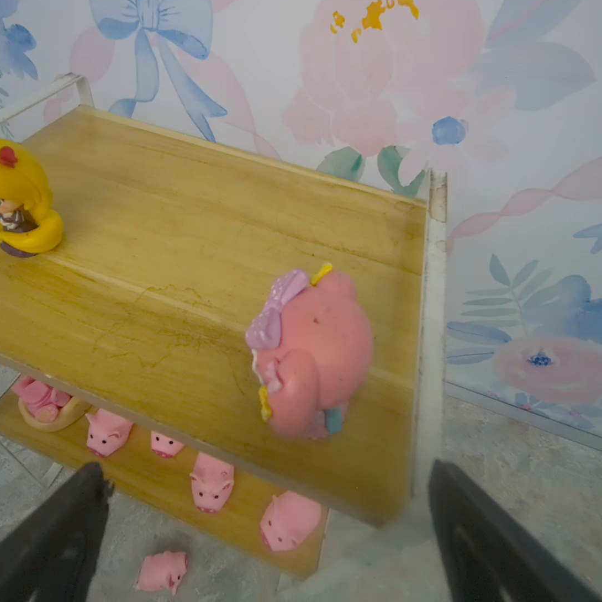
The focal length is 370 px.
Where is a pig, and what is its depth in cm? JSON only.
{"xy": [291, 517], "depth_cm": 26.4}
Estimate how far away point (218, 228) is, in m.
0.227
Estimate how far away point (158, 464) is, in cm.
30.1
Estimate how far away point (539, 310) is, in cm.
45.4
